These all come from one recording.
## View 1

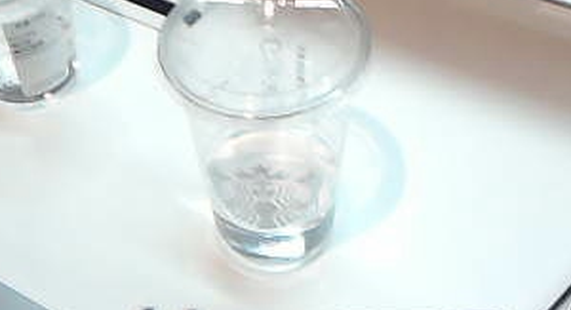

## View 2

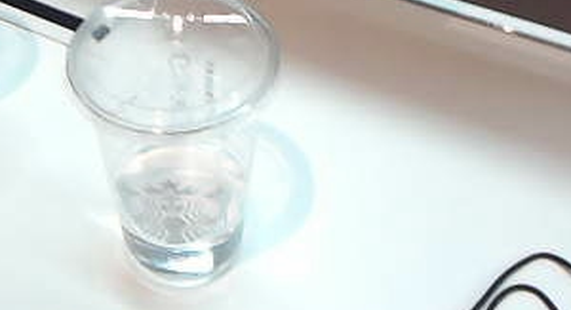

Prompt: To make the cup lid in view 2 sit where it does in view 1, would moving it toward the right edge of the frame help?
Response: yes

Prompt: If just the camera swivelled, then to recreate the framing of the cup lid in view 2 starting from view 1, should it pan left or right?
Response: right

